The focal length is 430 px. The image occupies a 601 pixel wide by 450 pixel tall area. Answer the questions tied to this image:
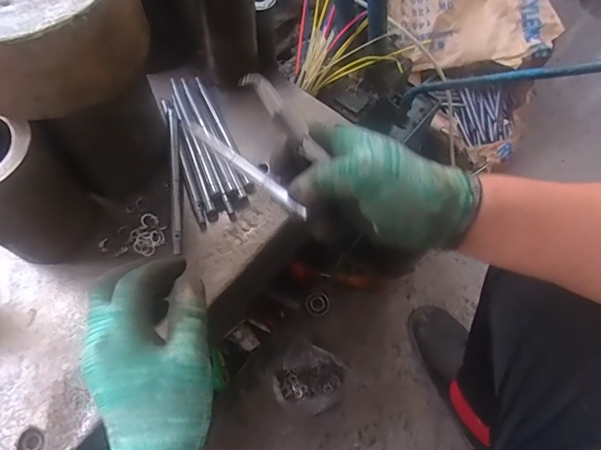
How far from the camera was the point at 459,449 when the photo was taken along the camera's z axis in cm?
75.3

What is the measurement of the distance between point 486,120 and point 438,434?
675 mm

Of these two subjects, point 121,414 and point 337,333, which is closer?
point 121,414

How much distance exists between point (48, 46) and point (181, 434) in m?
0.254

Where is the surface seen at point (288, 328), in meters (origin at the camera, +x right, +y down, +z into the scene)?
(-0.023, 0.197, 0.817)

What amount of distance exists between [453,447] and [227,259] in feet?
1.942

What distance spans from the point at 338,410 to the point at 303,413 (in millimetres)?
91

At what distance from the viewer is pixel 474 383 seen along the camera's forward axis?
2.177ft

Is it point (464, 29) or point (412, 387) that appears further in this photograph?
point (464, 29)

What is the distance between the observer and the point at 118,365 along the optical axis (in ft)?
0.884

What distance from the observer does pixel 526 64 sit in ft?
2.969

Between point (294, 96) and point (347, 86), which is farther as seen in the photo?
point (347, 86)

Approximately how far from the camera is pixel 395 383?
2.638 feet

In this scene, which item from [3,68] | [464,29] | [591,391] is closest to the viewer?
[3,68]

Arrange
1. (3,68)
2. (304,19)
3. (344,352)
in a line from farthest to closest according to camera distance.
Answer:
(344,352)
(304,19)
(3,68)

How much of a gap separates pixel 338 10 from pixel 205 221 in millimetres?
364

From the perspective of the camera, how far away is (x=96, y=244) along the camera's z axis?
427 millimetres

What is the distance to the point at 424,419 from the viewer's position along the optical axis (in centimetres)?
77.4

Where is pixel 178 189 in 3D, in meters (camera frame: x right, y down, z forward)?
(-0.127, -0.037, 0.448)

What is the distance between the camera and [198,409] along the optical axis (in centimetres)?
28.0

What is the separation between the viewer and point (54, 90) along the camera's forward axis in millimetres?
291

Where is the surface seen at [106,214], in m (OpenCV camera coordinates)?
(-0.202, -0.011, 0.446)

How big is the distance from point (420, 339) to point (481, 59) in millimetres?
595
